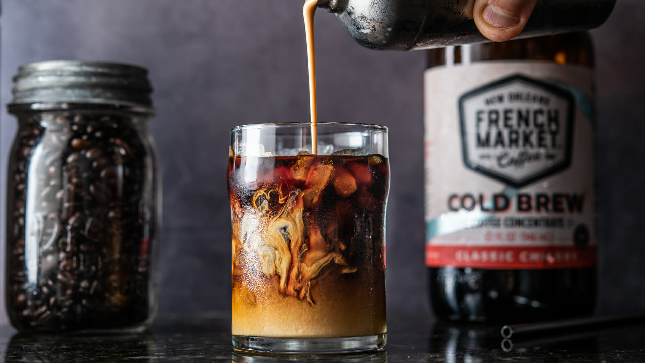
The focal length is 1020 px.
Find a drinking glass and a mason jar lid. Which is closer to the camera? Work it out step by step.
Drinking glass: at (309, 237), depth ≈ 44.9 cm
Mason jar lid: at (81, 82), depth ≈ 54.1 cm
Depths: 44.9 < 54.1
Answer: drinking glass
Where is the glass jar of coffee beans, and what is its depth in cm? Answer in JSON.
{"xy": [81, 198], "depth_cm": 53.0}
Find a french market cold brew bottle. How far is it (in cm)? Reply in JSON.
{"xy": [511, 179], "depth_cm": 56.6}
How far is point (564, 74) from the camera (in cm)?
57.3
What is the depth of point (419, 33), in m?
0.460
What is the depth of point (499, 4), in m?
0.462
